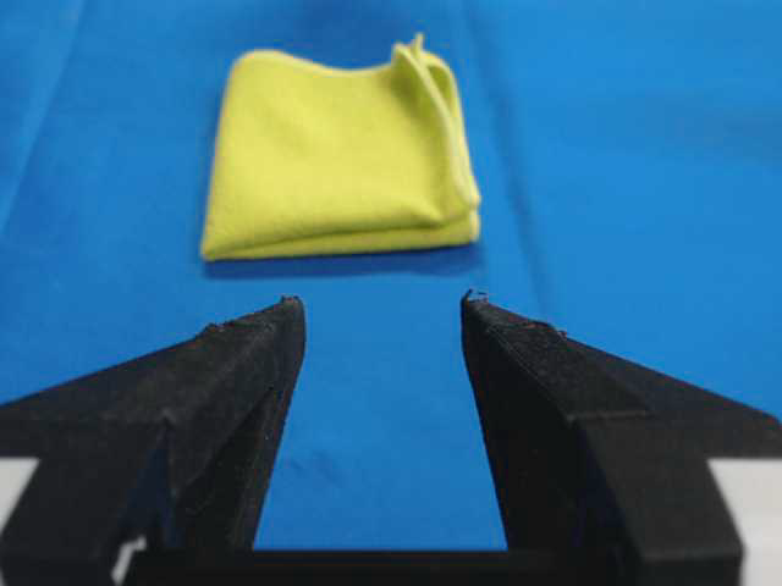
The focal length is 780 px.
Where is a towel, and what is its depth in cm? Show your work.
Position in the image: (340, 151)
Edges: (214, 158), (465, 138)
Apparent span = √((465 - 214)² + (158 - 138)²) = 252 px
Actual span ≈ 13.8 cm
Distance = focal length · actual span / apparent span = 780 · 13.8 / 252 = 42.7 cm
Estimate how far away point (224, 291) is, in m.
0.375
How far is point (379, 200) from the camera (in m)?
0.394
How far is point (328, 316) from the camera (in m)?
0.365
